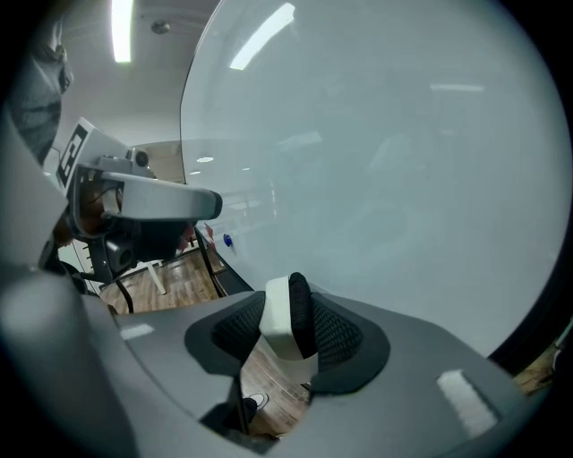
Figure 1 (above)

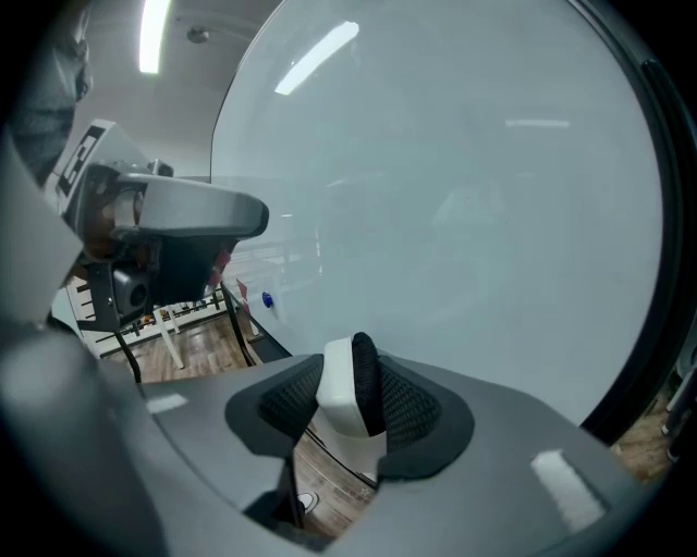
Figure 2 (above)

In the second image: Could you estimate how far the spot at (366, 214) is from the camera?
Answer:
11.6cm.
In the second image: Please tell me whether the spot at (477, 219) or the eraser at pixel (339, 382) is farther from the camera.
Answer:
The eraser at pixel (339, 382).
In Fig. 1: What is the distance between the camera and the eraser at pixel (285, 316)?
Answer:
8.7cm.
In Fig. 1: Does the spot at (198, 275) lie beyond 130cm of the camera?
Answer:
Yes.
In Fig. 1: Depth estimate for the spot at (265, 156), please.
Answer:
14.7cm.
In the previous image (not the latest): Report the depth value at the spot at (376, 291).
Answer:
9.0cm.
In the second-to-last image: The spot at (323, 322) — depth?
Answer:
7.6cm.
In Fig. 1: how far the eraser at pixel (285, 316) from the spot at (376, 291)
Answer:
7.3cm.
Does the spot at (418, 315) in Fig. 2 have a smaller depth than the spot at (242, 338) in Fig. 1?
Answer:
No.
